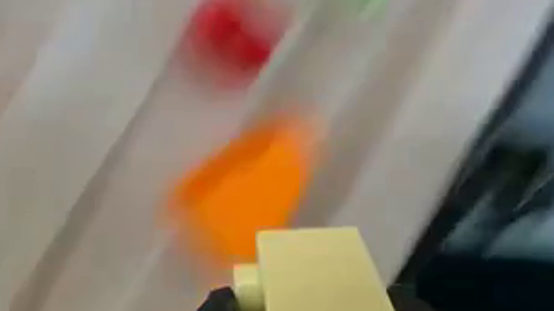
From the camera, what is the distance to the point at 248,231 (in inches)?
9.91

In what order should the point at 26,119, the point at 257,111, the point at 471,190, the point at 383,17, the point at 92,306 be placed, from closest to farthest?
the point at 26,119
the point at 92,306
the point at 257,111
the point at 383,17
the point at 471,190

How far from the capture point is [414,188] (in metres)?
0.34

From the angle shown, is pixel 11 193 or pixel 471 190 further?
pixel 471 190

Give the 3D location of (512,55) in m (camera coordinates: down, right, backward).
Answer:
(-0.060, 0.142, -0.370)

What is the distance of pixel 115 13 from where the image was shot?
239 mm

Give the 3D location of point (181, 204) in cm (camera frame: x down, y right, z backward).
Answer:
(2.1, -4.1, -24.6)

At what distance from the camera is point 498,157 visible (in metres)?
0.34

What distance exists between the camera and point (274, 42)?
26.0cm

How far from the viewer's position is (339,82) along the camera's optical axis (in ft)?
1.00

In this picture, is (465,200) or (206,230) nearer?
(206,230)

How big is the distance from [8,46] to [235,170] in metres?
0.10

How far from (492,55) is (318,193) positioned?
0.467ft

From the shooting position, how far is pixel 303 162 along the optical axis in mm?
262

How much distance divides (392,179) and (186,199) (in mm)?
136

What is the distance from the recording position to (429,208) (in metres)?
0.35

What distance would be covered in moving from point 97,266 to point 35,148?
0.190 feet

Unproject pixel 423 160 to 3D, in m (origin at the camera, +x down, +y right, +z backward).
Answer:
(0.004, 0.084, -0.346)

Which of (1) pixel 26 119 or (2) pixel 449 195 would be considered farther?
(2) pixel 449 195

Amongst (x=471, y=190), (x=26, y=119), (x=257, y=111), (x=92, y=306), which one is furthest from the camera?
(x=471, y=190)

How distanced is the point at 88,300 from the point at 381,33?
19.6 centimetres

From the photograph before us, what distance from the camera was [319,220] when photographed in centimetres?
31.2

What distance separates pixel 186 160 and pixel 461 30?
179 mm
